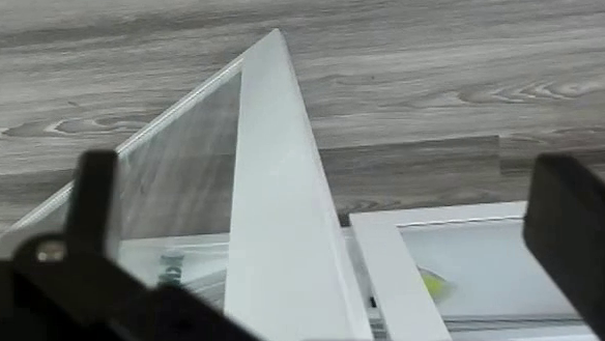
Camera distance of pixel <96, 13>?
About 4.3 feet
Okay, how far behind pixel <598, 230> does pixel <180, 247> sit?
About 3.8 feet
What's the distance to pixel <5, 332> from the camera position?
About 0.4 feet
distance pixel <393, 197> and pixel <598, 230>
About 4.2 feet
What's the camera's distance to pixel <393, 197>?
About 4.7 feet
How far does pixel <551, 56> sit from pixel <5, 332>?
About 4.5 feet
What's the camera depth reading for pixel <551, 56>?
About 4.5 feet
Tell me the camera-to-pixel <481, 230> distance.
About 4.2 feet
